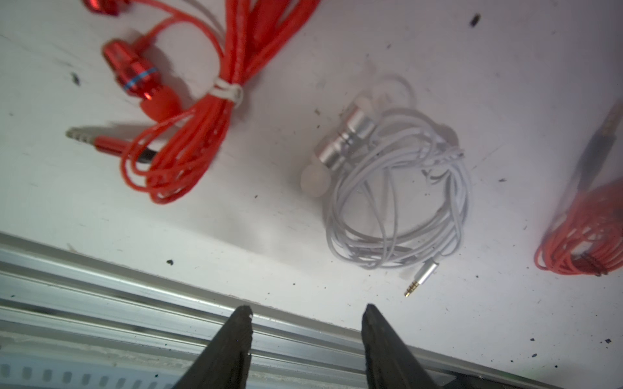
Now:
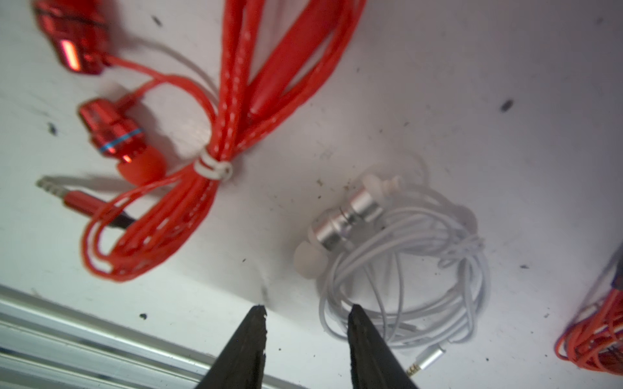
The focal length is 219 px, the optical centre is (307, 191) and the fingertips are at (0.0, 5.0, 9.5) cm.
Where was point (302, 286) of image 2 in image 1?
[310, 217]
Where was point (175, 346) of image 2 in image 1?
[201, 290]
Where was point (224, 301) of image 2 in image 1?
[241, 241]
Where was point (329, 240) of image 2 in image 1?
[330, 160]
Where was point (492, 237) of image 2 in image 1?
[472, 152]
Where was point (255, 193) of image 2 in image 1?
[261, 129]
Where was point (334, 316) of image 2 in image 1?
[340, 243]
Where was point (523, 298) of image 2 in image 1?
[503, 211]
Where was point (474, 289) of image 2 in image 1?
[459, 201]
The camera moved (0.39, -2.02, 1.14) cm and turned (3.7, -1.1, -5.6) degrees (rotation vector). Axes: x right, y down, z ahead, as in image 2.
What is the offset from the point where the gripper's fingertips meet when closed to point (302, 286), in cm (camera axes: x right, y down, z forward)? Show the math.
Same point in image 1: (310, 217)
Lens distortion: small
Without the rotation = (310, 217) rotated by (-3.7, 1.1, 5.6) degrees = (311, 232)
Disparity in y = 232 - 286 = -54 px
Pixels from centre = 232 - 191 = 41 px
Depth = (focal length × move down - pixels from centre × move ahead) / disparity = (219 × (-2.02) - 41 × 1.14) / (-54) = (-442.38 - 46.74) / (-54) = -489.12 / (-54) = 9.1 cm
Right of the camera ≈ -0.2 cm
Down from the camera ≈ 3.7 cm
From the fingertips = (right, down, depth) - fingertips = (-0.2, 3.7, 9.1) - (0.0, 5.0, 9.5) = (-0.2, -1.3, -0.4) cm
Is that point where the fingertips would close? maybe
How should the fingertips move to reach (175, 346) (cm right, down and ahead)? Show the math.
Same point in image 1: (201, 290)
Lens distortion: small
Without the rotation = (201, 290) rotated by (-3.7, 1.1, 5.6) degrees = (193, 295)
Disparity in y = 295 - 346 = -51 px
Pixels from centre = 295 - 191 = 104 px
Depth = (focal length × move down - pixels from centre × move ahead) / disparity = (219 × (-2.02) - 104 × 1.14) / (-51) = (-442.38 - 118.56) / (-51) = -560.94 / (-51) = 11.0 cm
Right of the camera ≈ -6.6 cm
Down from the camera ≈ 7.3 cm
From the fingertips = (right, down, depth) - fingertips = (-6.6, 7.3, 11.0) - (0.0, 5.0, 9.5) = (-6.6, 2.3, 1.5) cm
Is that point where the fingertips would close? no
